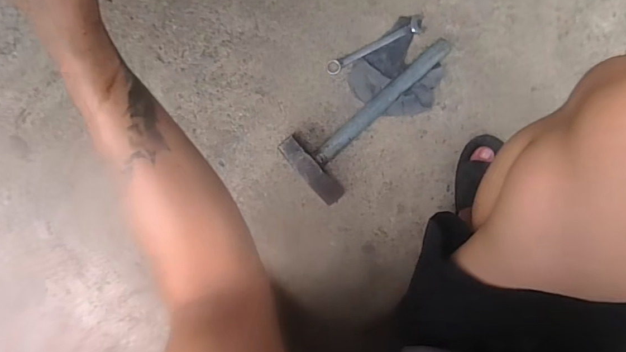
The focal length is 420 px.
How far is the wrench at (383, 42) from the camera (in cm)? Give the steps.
Opposite edges: (326, 69), (423, 20)
Real span parallel to the image plane: about 16.9 cm
Span in the image = sqrt((423 - 326)^2 + (69 - 20)^2) = 109 px
Depth = focal length * real span / span in the image = 420 * 16.9 / 109 = 65.1 cm
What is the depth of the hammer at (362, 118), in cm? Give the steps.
Opposite edges: (302, 178), (451, 45)
Real span parallel to the image plane: about 30.5 cm
Span in the image = sqrt((451 - 302)^2 + (178 - 45)^2) = 200 px
Depth = focal length * real span / span in the image = 420 * 30.5 / 200 = 64.0 cm
